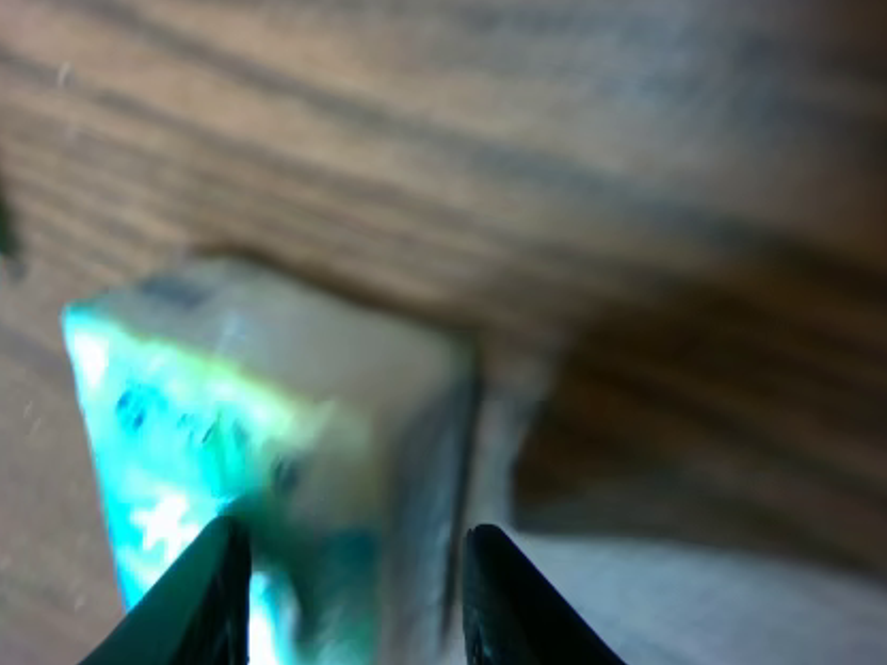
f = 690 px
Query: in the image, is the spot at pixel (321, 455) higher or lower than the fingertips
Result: The spot at pixel (321, 455) is higher in the image.
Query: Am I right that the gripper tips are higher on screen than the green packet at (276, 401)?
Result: No.
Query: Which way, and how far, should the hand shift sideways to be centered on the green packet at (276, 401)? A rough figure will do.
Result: Something like 1 centimeter left.
